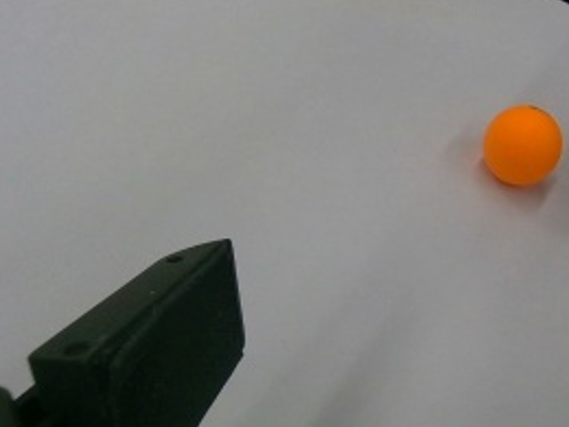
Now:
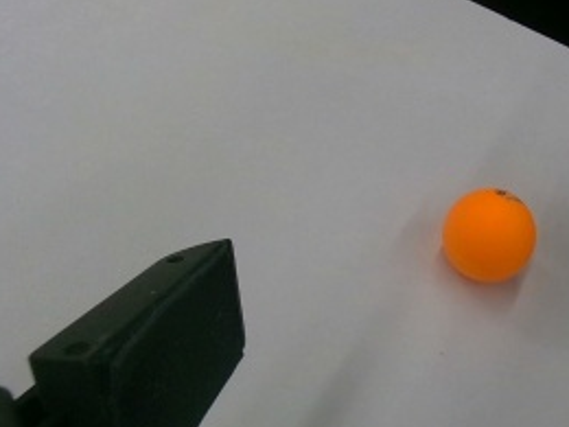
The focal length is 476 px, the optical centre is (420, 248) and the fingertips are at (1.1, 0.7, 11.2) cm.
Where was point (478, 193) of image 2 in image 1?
[514, 109]
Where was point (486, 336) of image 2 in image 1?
[519, 228]
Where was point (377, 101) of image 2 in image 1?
[427, 48]
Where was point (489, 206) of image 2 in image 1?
[523, 119]
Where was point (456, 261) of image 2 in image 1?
[494, 168]
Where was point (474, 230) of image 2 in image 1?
[510, 140]
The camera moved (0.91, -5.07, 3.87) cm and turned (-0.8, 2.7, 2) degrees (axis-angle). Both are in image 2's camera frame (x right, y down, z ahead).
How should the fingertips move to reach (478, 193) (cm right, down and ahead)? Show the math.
Same point in image 1: (514, 109)
Lens distortion: small
Without the rotation = (514, 109) rotated by (0.8, -2.7, -2) degrees = (486, 100)
Parallax in y = 100 - 193 = -93 px
Pixels from centre = 100 - 248 = -148 px
Depth = (focal length * move down - pixels from centre * move ahead) / parallax = (476 * (-5.07) - (-148) * 3.87) / (-93) = (-2413.32 - (-572.76)) / (-93) = -1840.56 / (-93) = 19.8 cm
Right of the camera = (x - centre x) * depth / focal length = (478 - 420) * 19.8 / 476 = 2.4 cm
Down from the camera = (y - centre y) * depth / focal length = (193 - 248) * 19.8 / 476 = -2.3 cm
Offset = (right, down, depth) - fingertips = (2.4, -2.3, 19.8) - (1.1, 0.7, 11.2) = (1.3, -3.0, 8.6) cm
Would the fingertips close on that exact spot? no
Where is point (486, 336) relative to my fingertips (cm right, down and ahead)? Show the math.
Same point in image 1: (519, 228)
Lens distortion: small
Without the rotation = (519, 228) rotated by (0.8, -2.7, -2) degrees = (495, 219)
Parallax in y = 219 - 336 = -117 px
Pixels from centre = 219 - 248 = -29 px
Depth = (focal length * move down - pixels from centre * move ahead) / parallax = (476 * (-5.07) - (-29) * 3.87) / (-117) = (-2413.32 - (-112.23)) / (-117) = -2301.09 / (-117) = 19.7 cm
Right of the camera = (x - centre x) * depth / focal length = (486 - 420) * 19.7 / 476 = 2.7 cm
Down from the camera = (y - centre y) * depth / focal length = (336 - 248) * 19.7 / 476 = 3.6 cm
Offset = (right, down, depth) - fingertips = (2.7, 3.6, 19.7) - (1.1, 0.7, 11.2) = (1.6, 2.9, 8.5) cm
Would the fingertips close on that exact spot? no
